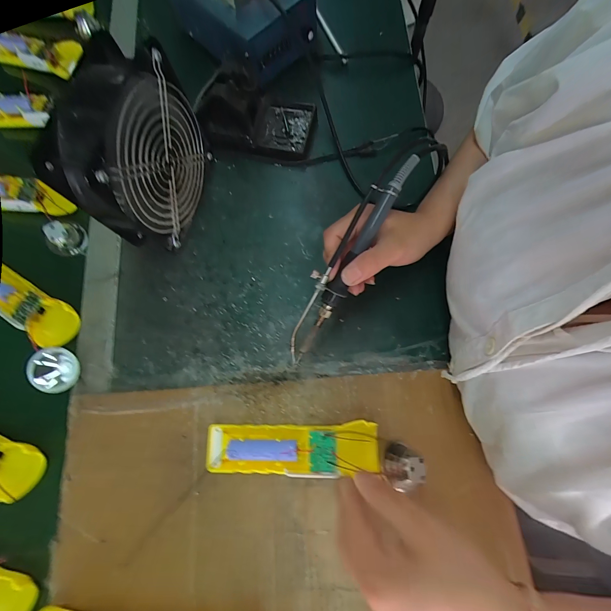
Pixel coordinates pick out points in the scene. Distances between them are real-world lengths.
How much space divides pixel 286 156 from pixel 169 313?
23.1cm

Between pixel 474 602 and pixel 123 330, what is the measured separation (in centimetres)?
36.8

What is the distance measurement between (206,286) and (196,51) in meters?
0.293

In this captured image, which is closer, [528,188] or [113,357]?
[528,188]

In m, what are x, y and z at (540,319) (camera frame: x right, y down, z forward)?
(0.144, 0.009, 0.184)

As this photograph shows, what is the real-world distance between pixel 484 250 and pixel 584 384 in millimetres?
110

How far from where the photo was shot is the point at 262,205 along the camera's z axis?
365mm

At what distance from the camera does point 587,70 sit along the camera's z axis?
15.8 centimetres

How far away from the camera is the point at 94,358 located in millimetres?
329

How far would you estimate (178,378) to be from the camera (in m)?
0.326

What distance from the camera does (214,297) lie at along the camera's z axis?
0.347m

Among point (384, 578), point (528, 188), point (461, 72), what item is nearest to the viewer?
point (384, 578)

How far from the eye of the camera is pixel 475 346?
0.792 ft

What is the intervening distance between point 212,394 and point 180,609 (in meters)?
0.187

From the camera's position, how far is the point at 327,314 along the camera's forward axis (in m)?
0.283

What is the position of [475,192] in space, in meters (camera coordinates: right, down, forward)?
(0.141, -0.094, 0.252)

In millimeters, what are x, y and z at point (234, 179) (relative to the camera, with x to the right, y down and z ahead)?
(-86, -151, 370)

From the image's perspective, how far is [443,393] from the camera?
12.05 inches

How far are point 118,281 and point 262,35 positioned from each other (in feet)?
0.988

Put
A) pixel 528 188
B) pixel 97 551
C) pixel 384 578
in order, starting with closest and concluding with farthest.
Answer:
pixel 384 578 → pixel 528 188 → pixel 97 551

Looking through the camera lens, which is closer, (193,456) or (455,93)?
(193,456)

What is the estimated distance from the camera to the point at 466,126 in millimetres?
1178
